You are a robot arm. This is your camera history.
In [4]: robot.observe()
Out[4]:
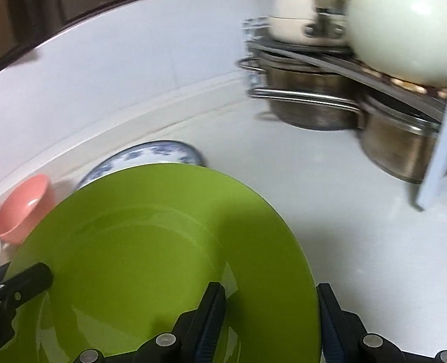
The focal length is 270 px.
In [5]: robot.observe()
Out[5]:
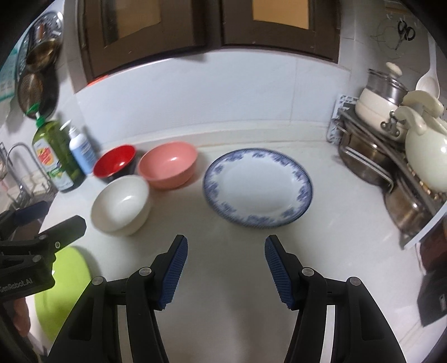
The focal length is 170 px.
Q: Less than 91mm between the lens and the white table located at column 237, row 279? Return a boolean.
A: False
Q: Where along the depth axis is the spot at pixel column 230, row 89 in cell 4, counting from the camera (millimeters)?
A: Around 500mm
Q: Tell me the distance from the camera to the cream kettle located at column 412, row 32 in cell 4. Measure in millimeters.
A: Around 163mm
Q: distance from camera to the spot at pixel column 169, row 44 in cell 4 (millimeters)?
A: Around 418mm
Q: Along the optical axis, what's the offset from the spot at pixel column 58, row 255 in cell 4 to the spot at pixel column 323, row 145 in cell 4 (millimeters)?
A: Around 198mm
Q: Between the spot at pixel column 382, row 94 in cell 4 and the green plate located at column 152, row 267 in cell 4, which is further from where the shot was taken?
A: The spot at pixel column 382, row 94 in cell 4
